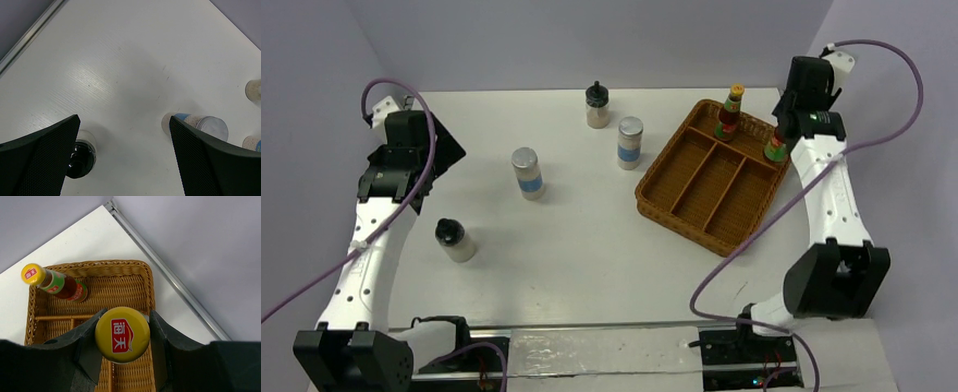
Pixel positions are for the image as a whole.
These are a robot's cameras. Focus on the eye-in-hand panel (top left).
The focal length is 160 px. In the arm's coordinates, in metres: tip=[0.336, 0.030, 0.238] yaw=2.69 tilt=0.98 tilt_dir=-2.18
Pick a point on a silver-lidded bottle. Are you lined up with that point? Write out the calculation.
Silver-lidded bottle: pixel (200, 124)
Spot straight below the gripper: (104, 114)
Offset right in the image ≈ 0.147 m
Offset up in the image ≈ -0.013 m
Image right, in the arm's axes = (cos(yaw), sin(yaw)) = (cos(2.69), sin(2.69)) = (-0.900, 0.436)
Image up, in the arm's axes = (-sin(yaw), cos(yaw)) = (-0.436, -0.900)
Move = offset right × image right + offset up × image up = 0.147 × (-0.900, 0.436) + (-0.013) × (-0.436, -0.900) = (-0.127, 0.076) m
Goal = tip + move = (0.336, 0.030) + (-0.127, 0.076) = (0.209, 0.106) m
Distance to move = √((-0.127)² + 0.076²) = 0.148 m
Lined up (within 0.02 m)? 0.148 ≥ 0.02, so no
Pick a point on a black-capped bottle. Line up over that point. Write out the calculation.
Black-capped bottle: pixel (81, 157)
Spot straight below the gripper: (104, 114)
Offset right in the image ≈ -0.042 m
Offset up in the image ≈ -0.064 m
Image right, in the arm's axes = (cos(yaw), sin(yaw)) = (cos(2.69), sin(2.69)) = (-0.900, 0.436)
Image up, in the arm's axes = (-sin(yaw), cos(yaw)) = (-0.436, -0.900)
Move = offset right × image right + offset up × image up = -0.042 × (-0.900, 0.436) + (-0.064) × (-0.436, -0.900) = (0.066, 0.039) m
Goal = tip + move = (0.336, 0.030) + (0.066, 0.039) = (0.402, 0.069) m
Distance to move = √(0.066² + 0.039²) = 0.077 m
Lined up to begin with (within 0.02 m)? 0.077 ≥ 0.02, so no
